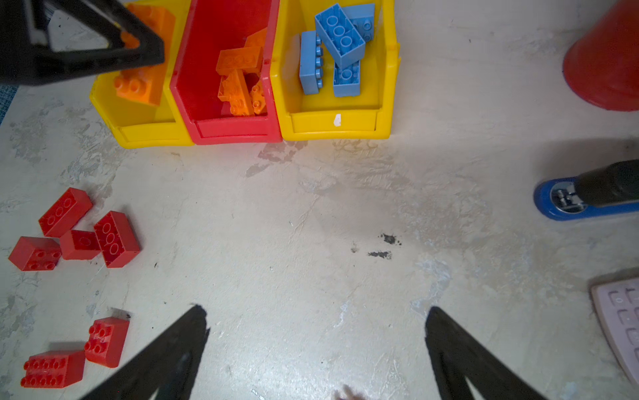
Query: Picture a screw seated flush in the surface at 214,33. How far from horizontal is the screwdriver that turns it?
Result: 1°
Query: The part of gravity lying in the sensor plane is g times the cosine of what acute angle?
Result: 72°
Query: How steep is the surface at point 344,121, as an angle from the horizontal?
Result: 45°
